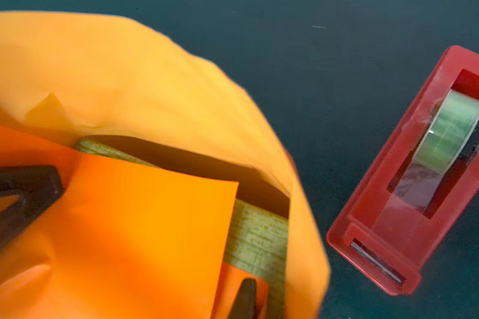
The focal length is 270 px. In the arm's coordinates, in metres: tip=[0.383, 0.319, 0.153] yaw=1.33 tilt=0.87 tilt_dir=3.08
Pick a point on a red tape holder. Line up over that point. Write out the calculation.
Red tape holder: pixel (433, 173)
Spot straight below the gripper: (265, 293)
Gap right in the picture ≈ 0.088 m
Gap up in the picture ≈ 0.054 m
Picture right, in the arm's axes = (cos(yaw), sin(yaw)) = (cos(1.33), sin(1.33)) = (0.238, 0.971)
Picture up, in the arm's axes = (-sin(yaw), cos(yaw)) = (-0.971, 0.238)
Move = gap right · picture right + gap up · picture up = 0.088 · (0.238, 0.971) + 0.054 · (-0.971, 0.238) = (-0.031, 0.098) m
Target = tip + move = (0.383, 0.319) + (-0.031, 0.098) = (0.352, 0.417) m
Length of the move = √((-0.031)² + 0.098²) = 0.103 m
Lined up before the move (within 0.02 m)? 0.103 ≥ 0.02, so no
